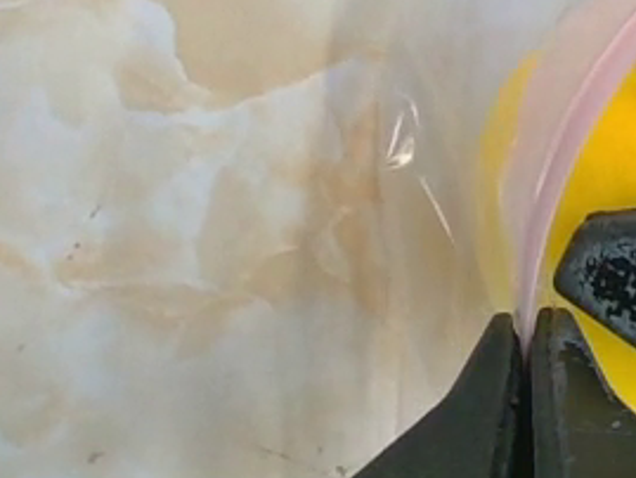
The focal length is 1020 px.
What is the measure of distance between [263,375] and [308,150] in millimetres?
44

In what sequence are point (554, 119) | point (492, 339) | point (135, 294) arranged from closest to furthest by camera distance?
point (492, 339)
point (554, 119)
point (135, 294)

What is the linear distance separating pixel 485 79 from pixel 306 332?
0.070 meters

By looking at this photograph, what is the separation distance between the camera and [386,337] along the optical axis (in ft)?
0.676

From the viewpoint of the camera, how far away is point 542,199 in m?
0.145

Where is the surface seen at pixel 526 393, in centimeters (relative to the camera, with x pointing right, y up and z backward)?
(2.3, -1.7, -11.2)

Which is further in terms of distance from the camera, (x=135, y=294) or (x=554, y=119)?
(x=135, y=294)

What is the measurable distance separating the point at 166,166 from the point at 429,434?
106 mm

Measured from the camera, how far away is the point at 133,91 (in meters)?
0.191

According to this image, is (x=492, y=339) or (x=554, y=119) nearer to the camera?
(x=492, y=339)

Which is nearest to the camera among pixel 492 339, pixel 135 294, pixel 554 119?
pixel 492 339

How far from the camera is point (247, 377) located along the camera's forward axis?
0.636 ft

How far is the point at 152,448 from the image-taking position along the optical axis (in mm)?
186

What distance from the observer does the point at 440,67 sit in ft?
0.716

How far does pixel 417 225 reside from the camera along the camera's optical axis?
0.212 metres

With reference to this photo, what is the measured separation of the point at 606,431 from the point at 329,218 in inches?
4.47

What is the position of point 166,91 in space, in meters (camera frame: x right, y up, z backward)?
(-0.026, 0.027, -0.194)

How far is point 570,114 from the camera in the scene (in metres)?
0.148

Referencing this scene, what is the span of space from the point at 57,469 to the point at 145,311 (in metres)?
0.029

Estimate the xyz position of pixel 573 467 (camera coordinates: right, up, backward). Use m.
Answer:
(0.022, -0.020, -0.087)

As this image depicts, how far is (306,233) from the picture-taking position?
0.661 feet

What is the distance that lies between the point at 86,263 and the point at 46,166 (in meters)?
0.018
